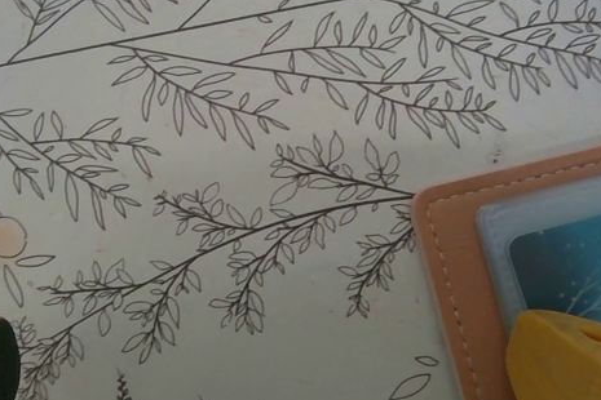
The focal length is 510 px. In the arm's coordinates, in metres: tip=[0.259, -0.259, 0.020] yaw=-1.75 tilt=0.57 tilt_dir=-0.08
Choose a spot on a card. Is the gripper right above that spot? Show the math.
Card: at (599, 267)
Spot straight below the gripper: (264, 325)
Offset right in the image ≈ 0.065 m
Offset up in the image ≈ 0.012 m
Image right, in the arm's axes = (cos(yaw), sin(yaw)) = (cos(-1.75), sin(-1.75)) = (-0.178, -0.984)
Image up, in the arm's axes = (-sin(yaw), cos(yaw)) = (0.984, -0.178)
Move = offset right × image right + offset up × image up = 0.065 × (-0.178, -0.984) + 0.012 × (0.984, -0.178) = (0.000, -0.066) m
New position = tip + move = (0.259, -0.259) + (0.000, -0.066) = (0.259, -0.325) m
Length of the move = √(0.000² + (-0.066)²) = 0.066 m
Lined up (within 0.02 m)? 0.066 ≥ 0.02, so no
